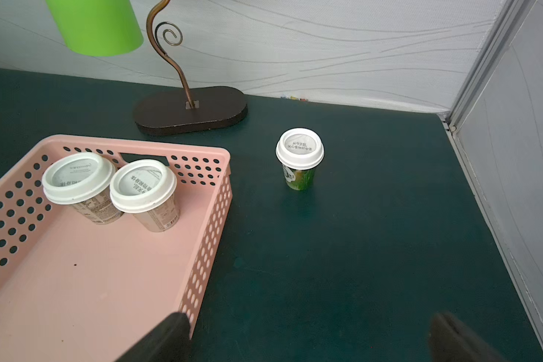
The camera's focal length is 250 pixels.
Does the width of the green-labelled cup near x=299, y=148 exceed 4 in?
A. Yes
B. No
B.
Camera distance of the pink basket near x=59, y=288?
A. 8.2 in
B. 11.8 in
B.
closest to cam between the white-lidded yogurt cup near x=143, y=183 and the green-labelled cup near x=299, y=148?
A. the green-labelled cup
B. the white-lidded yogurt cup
B.
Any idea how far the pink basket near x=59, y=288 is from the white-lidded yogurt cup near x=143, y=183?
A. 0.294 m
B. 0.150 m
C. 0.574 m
B.
